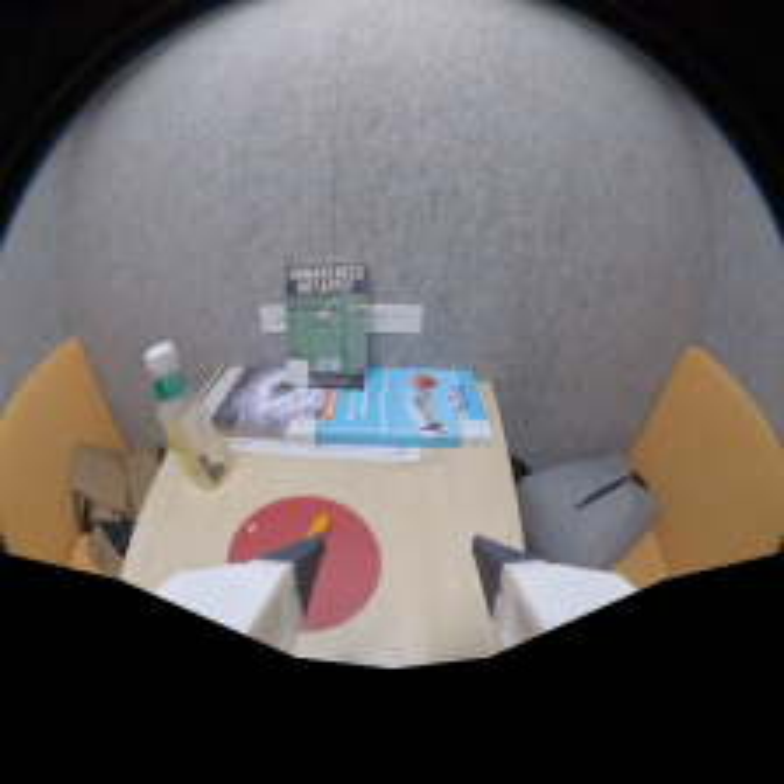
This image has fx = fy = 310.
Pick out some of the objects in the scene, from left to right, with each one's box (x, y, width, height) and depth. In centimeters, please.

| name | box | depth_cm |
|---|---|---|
| clear plastic bottle | [144, 343, 84, 147] | 30.3 |
| black and white book | [196, 368, 133, 73] | 48.9 |
| red round mat | [228, 497, 154, 133] | 28.2 |
| white power outlet | [259, 304, 165, 28] | 52.1 |
| green book | [287, 266, 81, 122] | 47.6 |
| blue book | [315, 368, 179, 80] | 47.9 |
| gray bag | [518, 452, 140, 118] | 45.7 |

